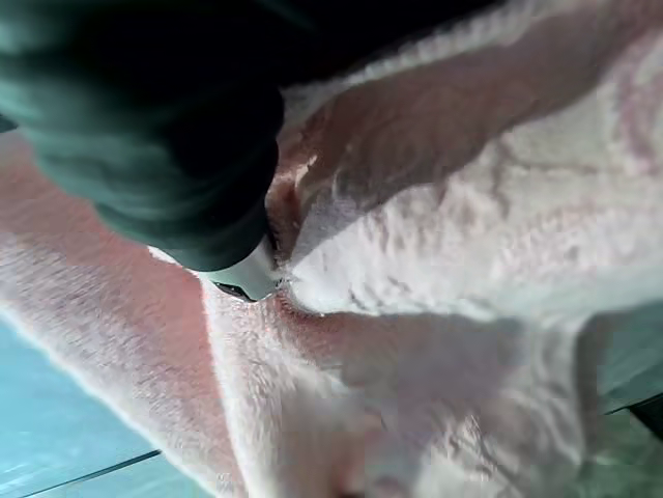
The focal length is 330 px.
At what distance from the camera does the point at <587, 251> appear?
Seen from the camera, the point at <587, 251> lies at a depth of 4.4 in.
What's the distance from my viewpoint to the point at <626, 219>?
The point at <626, 219> lies at roughly 3.6 in from the camera.
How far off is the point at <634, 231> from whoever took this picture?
The point at <634, 231> appears at a camera distance of 3.5 in.
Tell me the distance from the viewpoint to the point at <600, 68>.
The point at <600, 68> appears at a camera distance of 4.2 in.
